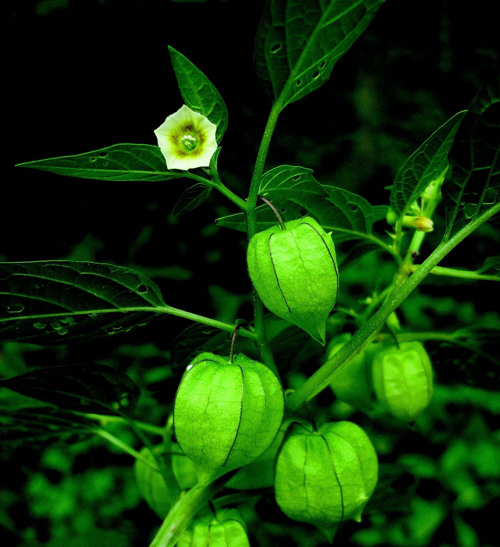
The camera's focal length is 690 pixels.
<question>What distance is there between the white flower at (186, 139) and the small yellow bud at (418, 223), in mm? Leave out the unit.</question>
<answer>87</answer>
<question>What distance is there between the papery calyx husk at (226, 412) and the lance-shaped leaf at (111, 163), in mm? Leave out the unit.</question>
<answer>71</answer>
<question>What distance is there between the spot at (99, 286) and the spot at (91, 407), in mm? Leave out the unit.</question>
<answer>44</answer>
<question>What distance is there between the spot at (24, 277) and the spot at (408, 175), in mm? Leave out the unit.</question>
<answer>116</answer>
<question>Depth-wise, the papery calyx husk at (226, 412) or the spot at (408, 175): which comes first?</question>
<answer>papery calyx husk at (226, 412)</answer>
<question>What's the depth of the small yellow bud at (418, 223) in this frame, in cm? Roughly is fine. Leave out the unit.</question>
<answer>23</answer>
